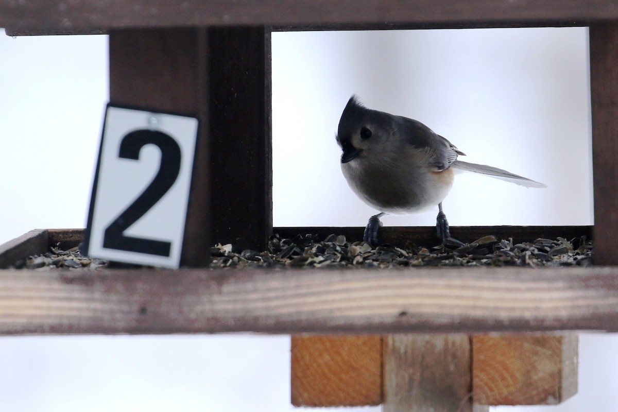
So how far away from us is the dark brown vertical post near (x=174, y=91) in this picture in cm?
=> 63.5
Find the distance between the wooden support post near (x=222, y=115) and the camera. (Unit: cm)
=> 82.1
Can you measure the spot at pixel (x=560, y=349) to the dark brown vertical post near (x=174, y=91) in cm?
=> 27.4
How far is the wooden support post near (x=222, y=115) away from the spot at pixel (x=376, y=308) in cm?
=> 25.3
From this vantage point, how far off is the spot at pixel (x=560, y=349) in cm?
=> 69.8
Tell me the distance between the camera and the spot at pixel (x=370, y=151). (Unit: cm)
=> 90.0
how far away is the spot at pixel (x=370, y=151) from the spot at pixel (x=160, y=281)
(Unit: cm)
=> 31.4
